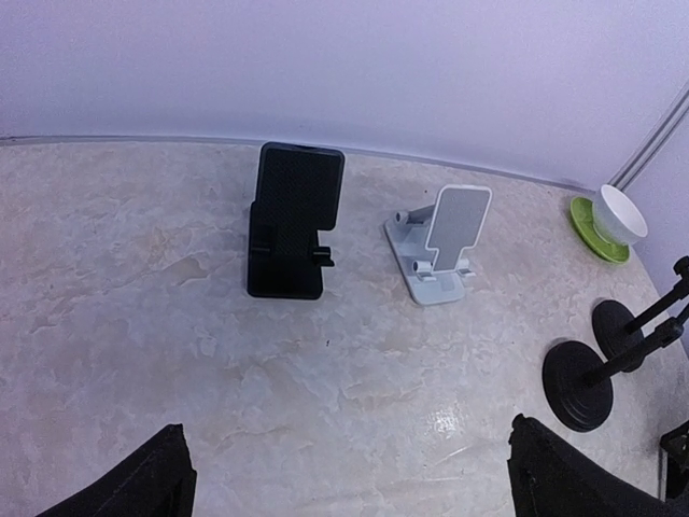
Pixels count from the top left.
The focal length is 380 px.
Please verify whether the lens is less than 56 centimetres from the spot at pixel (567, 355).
Yes.
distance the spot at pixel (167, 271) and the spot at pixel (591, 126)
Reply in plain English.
The straight-line distance between the spot at pixel (167, 271) and the spot at pixel (591, 126) is 706 millimetres.
